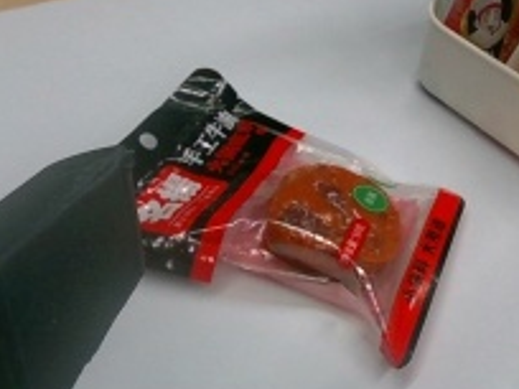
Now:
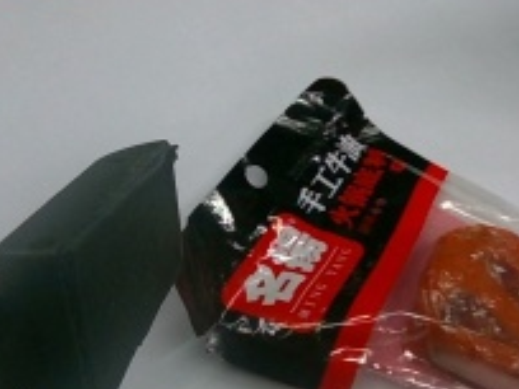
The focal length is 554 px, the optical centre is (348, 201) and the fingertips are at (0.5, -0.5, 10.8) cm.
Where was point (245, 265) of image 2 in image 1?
[139, 200]
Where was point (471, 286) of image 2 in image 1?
[303, 201]
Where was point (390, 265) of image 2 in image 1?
[245, 194]
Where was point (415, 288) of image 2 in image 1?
[262, 206]
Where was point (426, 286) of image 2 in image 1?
[271, 205]
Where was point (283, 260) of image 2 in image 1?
[168, 195]
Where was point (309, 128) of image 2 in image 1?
[192, 106]
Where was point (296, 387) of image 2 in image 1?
[177, 276]
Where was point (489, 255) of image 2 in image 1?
[322, 182]
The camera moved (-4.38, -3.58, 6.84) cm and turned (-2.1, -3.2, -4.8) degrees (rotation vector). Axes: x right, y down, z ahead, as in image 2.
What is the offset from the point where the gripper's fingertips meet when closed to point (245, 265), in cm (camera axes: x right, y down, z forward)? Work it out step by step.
Match in image 1: (139, 200)
Lens distortion: small
Corrected for the turn = (139, 200) rotated by (2.1, 3.2, 4.8) degrees = (175, 164)
Shift in y = 164 - 265 = -101 px
Pixels from centre = 164 - 201 = -37 px
Depth = (focal length * move down - pixels from centre * move ahead) / shift = (554 * (-3.58) - (-37) * 6.84) / (-101) = (-1983.32 - (-253.08)) / (-101) = -1730.24 / (-101) = 17.1 cm
Right of the camera = (x - centre x) * depth / focal length = (245 - 348) * 17.1 / 554 = -3.2 cm
Down from the camera = (y - centre y) * depth / focal length = (265 - 201) * 17.1 / 554 = 2.0 cm
From the fingertips = (right, down, depth) - fingertips = (-3.2, 2.0, 17.1) - (0.5, -0.5, 10.8) = (-3.7, 2.5, 6.3) cm
If I closed now, would that point be between the fingertips? no
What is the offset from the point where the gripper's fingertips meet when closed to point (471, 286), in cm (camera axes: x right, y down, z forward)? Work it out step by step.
Match in image 1: (303, 201)
Lens distortion: small
Corrected for the turn = (303, 201) rotated by (2.1, 3.2, 4.8) degrees = (335, 178)
Shift in x = 335 - 471 = -136 px
Pixels from centre = 335 - 348 = -13 px
Depth = (focal length * move right - pixels from centre * move ahead) / shift = (554 * (-4.38) - (-13) * 6.84) / (-136) = (-2426.52 - (-88.92)) / (-136) = -2337.6 / (-136) = 17.2 cm
Right of the camera = (x - centre x) * depth / focal length = (471 - 348) * 17.2 / 554 = 3.8 cm
Down from the camera = (y - centre y) * depth / focal length = (286 - 201) * 17.2 / 554 = 2.6 cm
From the fingertips = (right, down, depth) - fingertips = (3.8, 2.6, 17.2) - (0.5, -0.5, 10.8) = (3.3, 3.1, 6.4) cm
If I closed now, would that point be between the fingertips? no
